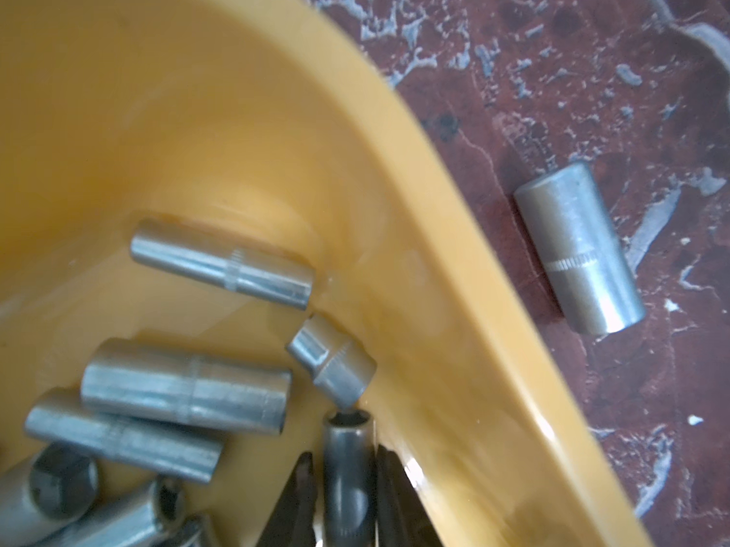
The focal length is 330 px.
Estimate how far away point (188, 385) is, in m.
0.080
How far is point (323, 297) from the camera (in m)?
0.095
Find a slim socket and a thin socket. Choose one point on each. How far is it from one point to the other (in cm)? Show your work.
Slim socket: pixel (164, 448), depth ≈ 8.4 cm
Thin socket: pixel (170, 248), depth ≈ 8.3 cm
Offset across the image ≈ 4.8 cm
Depth offset = 8.4 - 8.3 = 0.1 cm
Total distance = sqrt(offset across the image^2 + depth offset^2) = sqrt(4.8^2 + 0.1^2) = 4.8 cm
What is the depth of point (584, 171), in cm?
9.0
